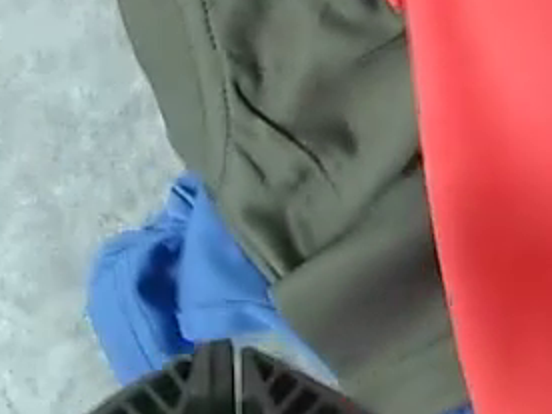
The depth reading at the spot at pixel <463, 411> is twenty-four centimetres.
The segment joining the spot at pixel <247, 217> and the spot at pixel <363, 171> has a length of four centimetres.
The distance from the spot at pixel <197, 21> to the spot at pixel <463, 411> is thirteen centimetres.
